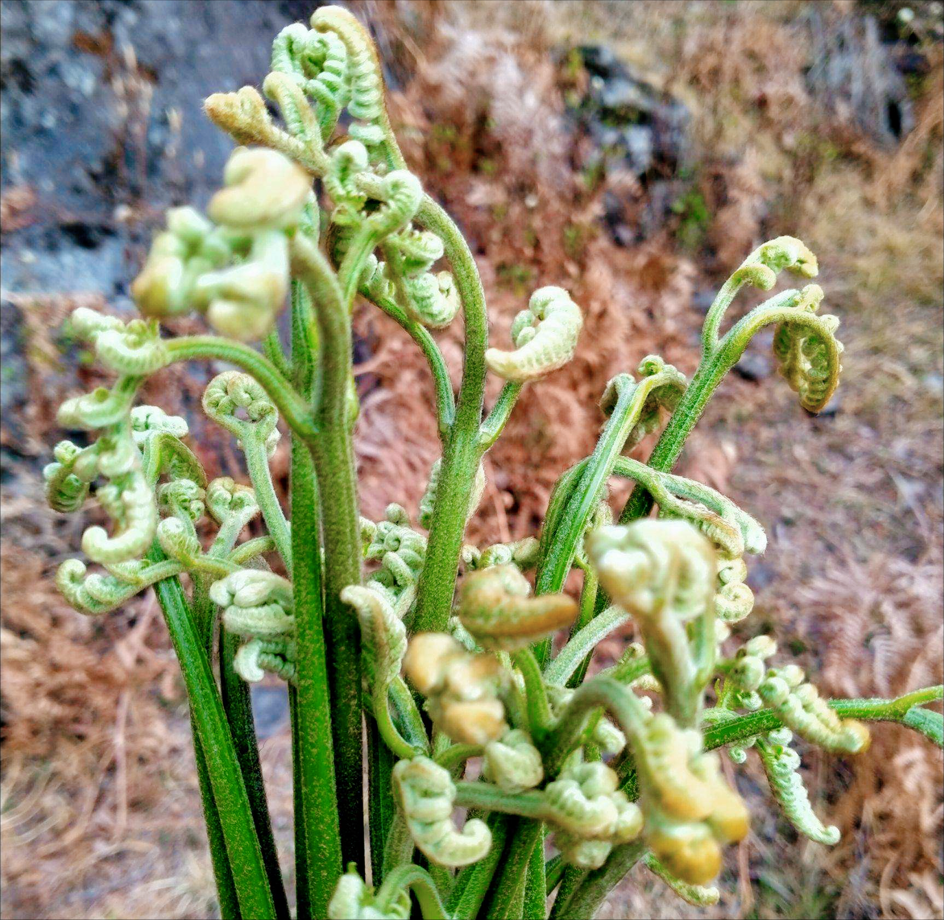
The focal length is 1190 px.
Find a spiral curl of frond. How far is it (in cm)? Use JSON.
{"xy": [664, 600], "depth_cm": 22.7}
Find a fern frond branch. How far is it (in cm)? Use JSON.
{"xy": [254, 369], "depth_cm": 26.6}
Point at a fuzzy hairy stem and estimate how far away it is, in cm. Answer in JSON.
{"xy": [339, 544], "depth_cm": 29.9}
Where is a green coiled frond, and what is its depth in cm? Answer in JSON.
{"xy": [436, 814], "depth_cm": 26.4}
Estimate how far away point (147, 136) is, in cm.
97.6
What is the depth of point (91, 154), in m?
0.949
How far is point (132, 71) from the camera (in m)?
0.979
